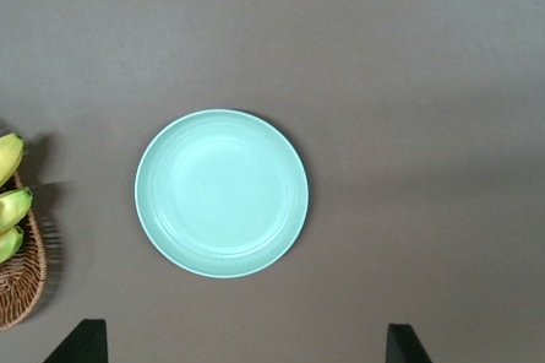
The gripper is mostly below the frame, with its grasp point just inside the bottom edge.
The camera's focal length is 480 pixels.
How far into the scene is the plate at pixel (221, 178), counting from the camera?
56.1 centimeters
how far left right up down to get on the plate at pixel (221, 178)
left by 5.8 centimeters, up by 1.8 centimeters
